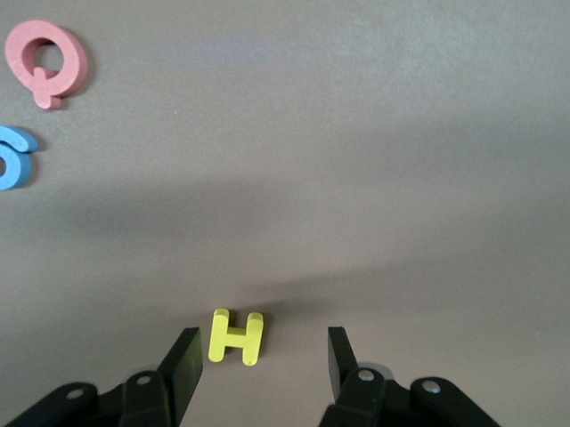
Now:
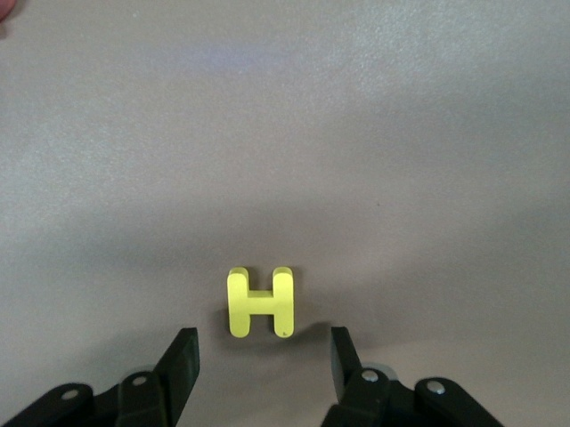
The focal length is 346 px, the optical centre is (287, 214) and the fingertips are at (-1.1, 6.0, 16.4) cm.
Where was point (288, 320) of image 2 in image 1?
[254, 353]
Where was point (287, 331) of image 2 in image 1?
[252, 361]
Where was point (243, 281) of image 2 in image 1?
[225, 321]
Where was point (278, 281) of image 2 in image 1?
[251, 324]
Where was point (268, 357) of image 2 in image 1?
[235, 382]
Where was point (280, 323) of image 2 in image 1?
[248, 354]
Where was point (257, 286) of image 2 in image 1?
[235, 324]
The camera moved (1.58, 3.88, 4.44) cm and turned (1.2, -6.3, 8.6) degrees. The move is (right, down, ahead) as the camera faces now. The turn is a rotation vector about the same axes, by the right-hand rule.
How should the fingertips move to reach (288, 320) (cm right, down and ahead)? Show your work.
In image 1: (254, 353)
Lens distortion: small
With the camera's turn undone = (254, 353) rotated by (-1.2, 6.3, -8.6) degrees = (314, 362)
Shift in y = 362 − 320 = 42 px
Pixels from centre = 362 − 214 = 148 px
Depth = (focal length × move down − pixels from centre × move ahead) / shift = (346 × 3.88 − 148 × 4.44) / 42 = (1342.48 − 657.12) / 42 = 685.36 / 42 = 16.3 cm
Right of the camera = (x − centre x) × depth / focal length = (288 − 287) × 16.3 / 346 = 0.0 cm
Down from the camera = (y − centre y) × depth / focal length = (320 − 214) × 16.3 / 346 = 5.0 cm
Offset = (right, down, depth) − fingertips = (0.0, 5.0, 16.3) − (-1.1, 6.0, 16.4) = (1.1, -1.0, -0.1) cm
Between the fingers? yes
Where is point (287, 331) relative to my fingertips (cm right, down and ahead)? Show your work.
In image 1: (252, 361)
Lens distortion: small
With the camera's turn undone = (252, 361) rotated by (-1.2, 6.3, -8.6) degrees = (313, 370)
Shift in y = 370 − 331 = 39 px
Pixels from centre = 370 − 214 = 156 px
Depth = (focal length × move down − pixels from centre × move ahead) / shift = (346 × 3.88 − 156 × 4.44) / 39 = (1342.48 − 692.64) / 39 = 649.84 / 39 = 16.7 cm
Right of the camera = (x − centre x) × depth / focal length = (287 − 287) × 16.7 / 346 = 0.0 cm
Down from the camera = (y − centre y) × depth / focal length = (331 − 214) × 16.7 / 346 = 5.6 cm
Offset = (right, down, depth) − fingertips = (0.0, 5.6, 16.7) − (-1.1, 6.0, 16.4) = (1.1, -0.4, 0.3) cm
Between the fingers? yes
